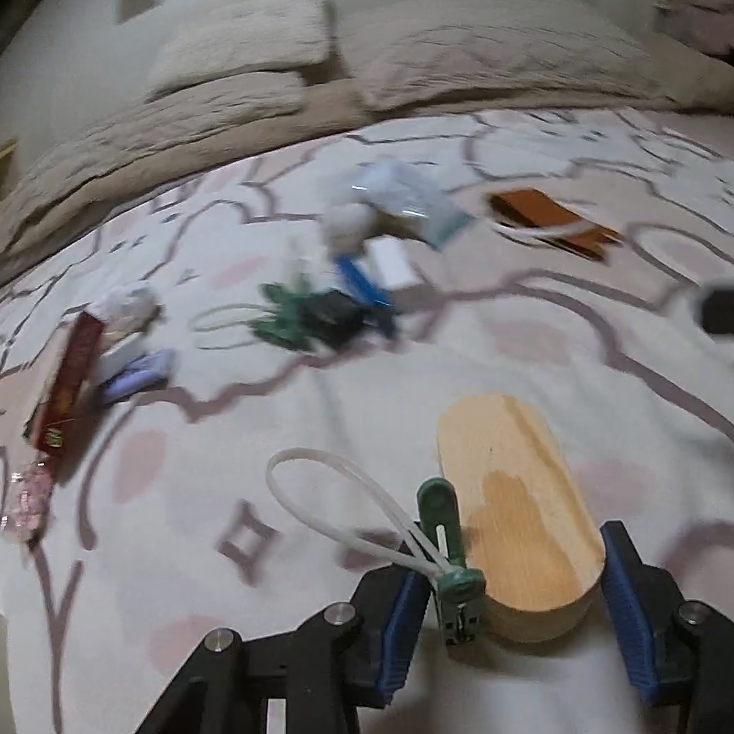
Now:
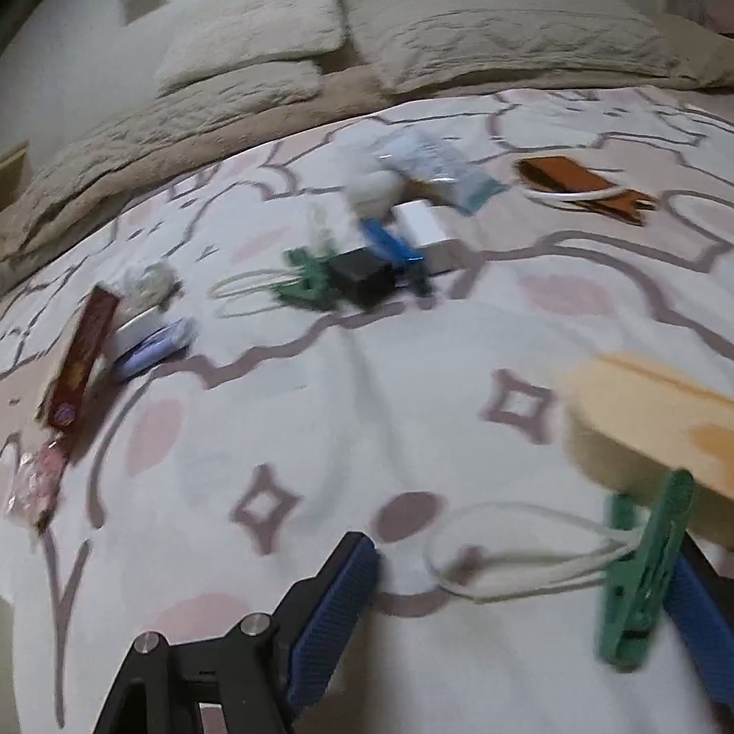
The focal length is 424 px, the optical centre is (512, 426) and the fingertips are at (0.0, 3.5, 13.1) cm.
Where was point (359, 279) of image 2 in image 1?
[330, 321]
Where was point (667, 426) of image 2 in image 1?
[602, 478]
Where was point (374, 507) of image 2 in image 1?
[345, 547]
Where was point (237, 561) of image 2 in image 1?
[223, 589]
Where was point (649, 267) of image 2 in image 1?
[607, 309]
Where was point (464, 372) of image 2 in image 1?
[427, 420]
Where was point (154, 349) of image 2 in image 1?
[137, 377]
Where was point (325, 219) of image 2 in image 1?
[300, 250]
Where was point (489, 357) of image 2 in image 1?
[451, 404]
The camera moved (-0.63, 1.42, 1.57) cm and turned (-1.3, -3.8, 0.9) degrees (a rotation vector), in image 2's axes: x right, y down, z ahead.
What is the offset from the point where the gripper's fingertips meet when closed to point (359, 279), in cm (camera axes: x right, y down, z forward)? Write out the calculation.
Same point in image 1: (330, 321)
Lens distortion: too large to triangulate
Depth ≈ 18.3 cm
Right of the camera ≈ -7.3 cm
Down from the camera ≈ -7.0 cm
From the fingertips = (right, down, depth) − fingertips = (-7.3, -7.0, 18.3) − (0.0, 3.5, 13.1) = (-7.3, -10.5, 5.2) cm
Would the fingertips close on that exact spot? no
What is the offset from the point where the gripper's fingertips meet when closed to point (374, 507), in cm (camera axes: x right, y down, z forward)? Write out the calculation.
Same point in image 1: (345, 547)
Lens distortion: too large to triangulate
Depth ≈ 12.8 cm
Right of the camera ≈ -4.4 cm
Down from the camera ≈ 2.6 cm
From the fingertips = (right, down, depth) − fingertips = (-4.4, 2.6, 12.8) − (0.0, 3.5, 13.1) = (-4.4, -0.9, -0.3) cm
Would the fingertips close on that exact spot? maybe
